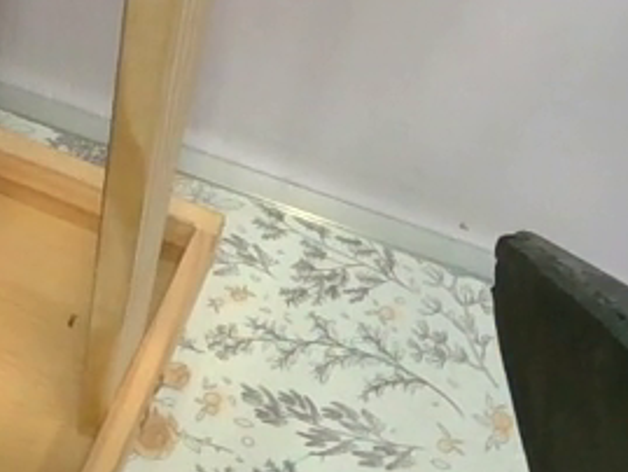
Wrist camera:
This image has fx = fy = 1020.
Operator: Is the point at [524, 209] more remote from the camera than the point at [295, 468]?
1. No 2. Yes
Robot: 2.
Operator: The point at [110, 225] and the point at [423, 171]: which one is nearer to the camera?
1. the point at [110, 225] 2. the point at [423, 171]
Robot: 1.
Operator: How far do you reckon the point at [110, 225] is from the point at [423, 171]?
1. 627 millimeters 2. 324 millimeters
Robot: 2.
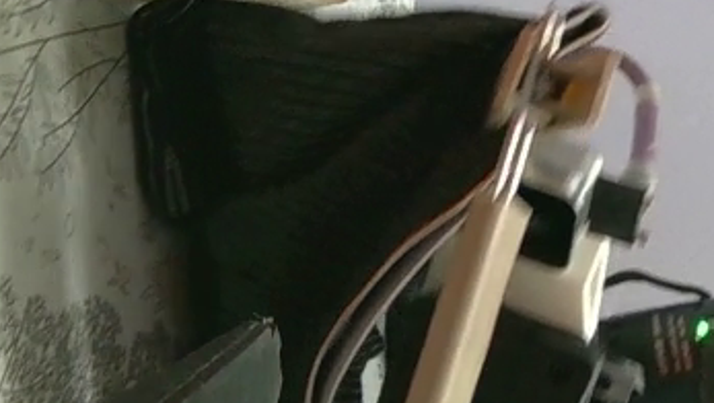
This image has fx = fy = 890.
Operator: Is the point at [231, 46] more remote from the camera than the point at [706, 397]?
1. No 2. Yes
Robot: 2.
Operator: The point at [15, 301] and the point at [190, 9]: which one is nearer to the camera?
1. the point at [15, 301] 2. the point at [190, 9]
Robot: 1.
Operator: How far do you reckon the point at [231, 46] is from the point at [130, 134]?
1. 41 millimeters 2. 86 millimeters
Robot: 1.
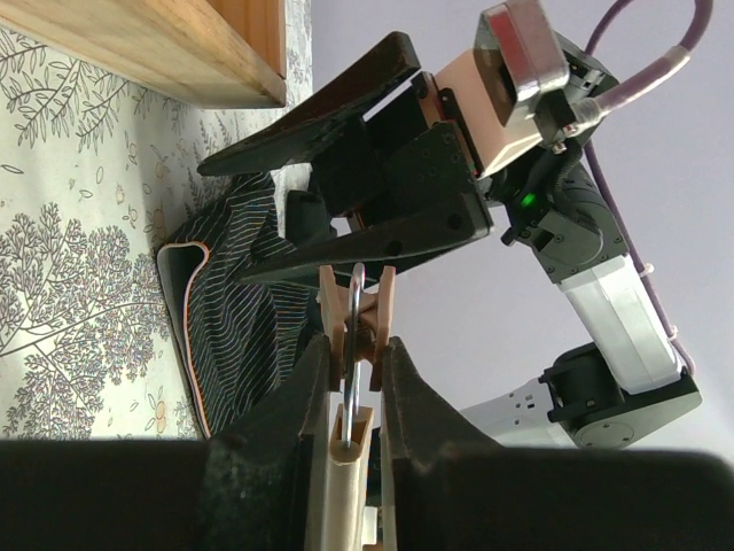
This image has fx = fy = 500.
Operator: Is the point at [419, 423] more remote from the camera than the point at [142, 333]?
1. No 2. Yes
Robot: 1.
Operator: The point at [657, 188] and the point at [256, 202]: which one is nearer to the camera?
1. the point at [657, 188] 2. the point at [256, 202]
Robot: 2.
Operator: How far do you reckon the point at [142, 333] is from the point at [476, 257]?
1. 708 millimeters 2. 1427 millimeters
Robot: 1.
